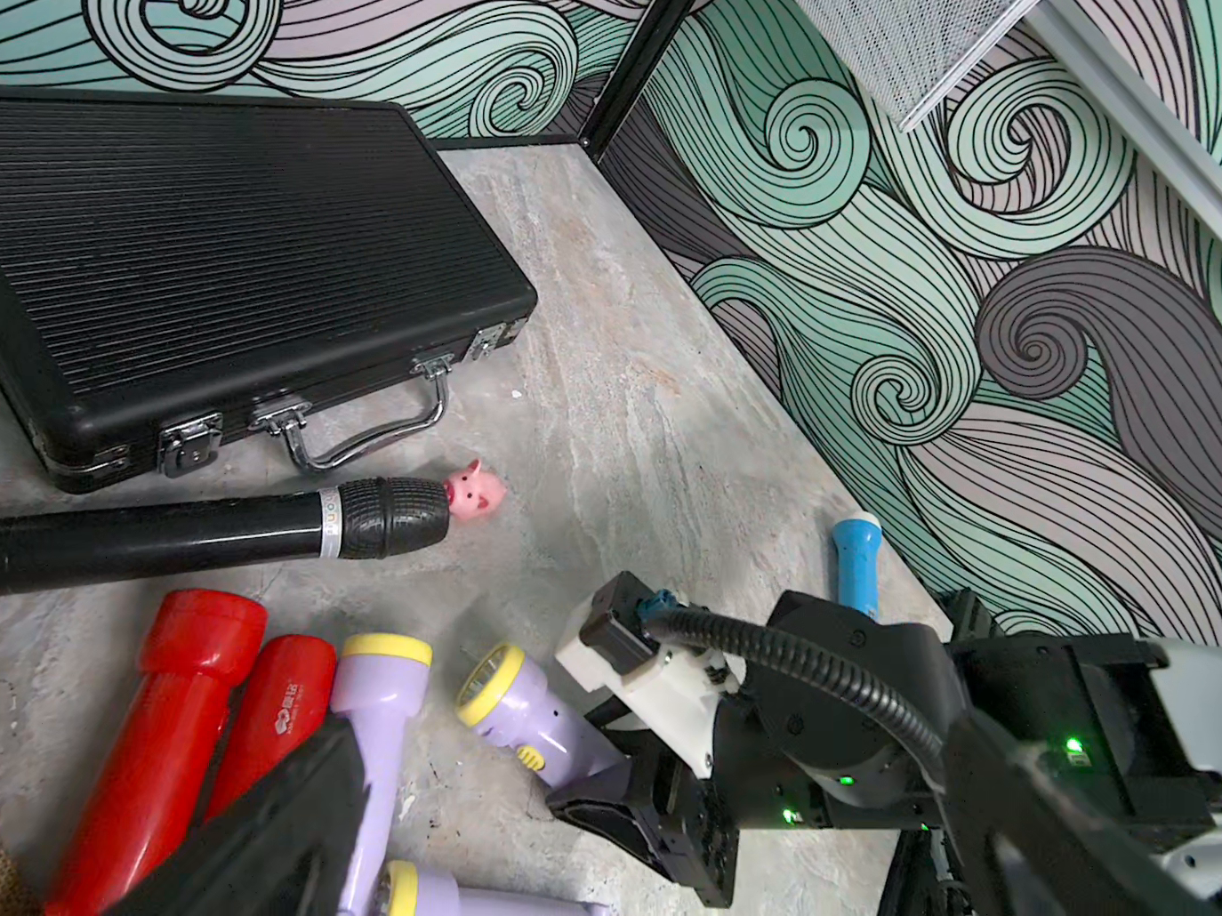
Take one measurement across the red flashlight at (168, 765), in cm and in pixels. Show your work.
Real span ≈ 3.7 cm
Endpoints: (115, 744), (203, 779)
Span in the image = √((203 − 115)² + (779 − 744)²) = 95 px
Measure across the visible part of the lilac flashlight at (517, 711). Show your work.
Real span ≈ 8.4 cm
Endpoints: (475, 669), (584, 777)
Span in the image = √((584 − 475)² + (777 − 669)²) = 153 px
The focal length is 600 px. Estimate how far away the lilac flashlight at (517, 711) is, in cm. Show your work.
Distance from the camera = focal length × real span / span in the image = 600 × 8.4 / 153 = 32.9 cm
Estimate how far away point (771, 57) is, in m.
0.666
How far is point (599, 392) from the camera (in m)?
0.550
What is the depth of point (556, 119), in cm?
75.3
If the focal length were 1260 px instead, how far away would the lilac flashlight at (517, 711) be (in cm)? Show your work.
Distance from the camera = focal length × real span / span in the image = 1260 × 8.4 / 153 = 69.2 cm
